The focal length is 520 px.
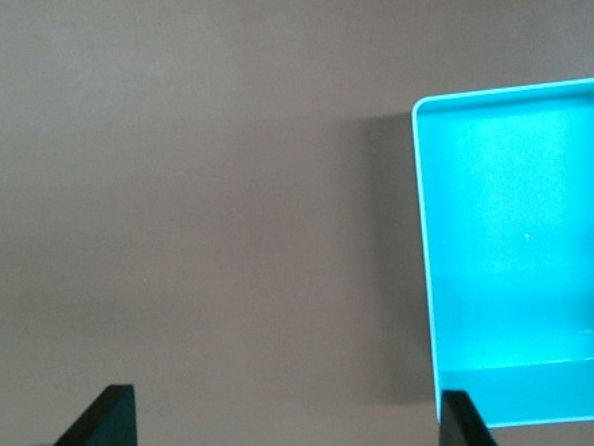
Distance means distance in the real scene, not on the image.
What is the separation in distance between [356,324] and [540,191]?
0.795ft

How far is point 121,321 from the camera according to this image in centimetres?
59.3

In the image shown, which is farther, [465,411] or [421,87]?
[421,87]

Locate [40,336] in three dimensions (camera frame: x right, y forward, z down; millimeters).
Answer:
(-289, 606, 128)

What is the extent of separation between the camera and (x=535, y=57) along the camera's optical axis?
0.508 metres

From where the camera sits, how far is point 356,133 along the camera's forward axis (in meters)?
0.532

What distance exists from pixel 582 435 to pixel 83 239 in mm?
599

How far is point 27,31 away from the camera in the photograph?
54.3 cm

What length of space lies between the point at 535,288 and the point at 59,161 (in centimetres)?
53.0

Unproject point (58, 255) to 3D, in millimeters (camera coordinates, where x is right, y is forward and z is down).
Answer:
(-261, 585, 36)

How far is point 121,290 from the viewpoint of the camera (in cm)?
58.6

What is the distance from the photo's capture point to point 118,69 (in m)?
0.541

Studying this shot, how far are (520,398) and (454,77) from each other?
333 mm

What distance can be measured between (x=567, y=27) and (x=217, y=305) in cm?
46.7

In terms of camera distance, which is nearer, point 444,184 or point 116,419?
point 116,419

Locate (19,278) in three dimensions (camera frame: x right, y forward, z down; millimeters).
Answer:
(-308, 595, 62)

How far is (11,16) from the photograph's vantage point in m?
0.542

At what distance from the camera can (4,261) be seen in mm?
592

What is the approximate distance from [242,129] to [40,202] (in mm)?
235

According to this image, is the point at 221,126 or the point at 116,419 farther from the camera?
the point at 221,126

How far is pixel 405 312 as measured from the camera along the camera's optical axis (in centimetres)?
56.7
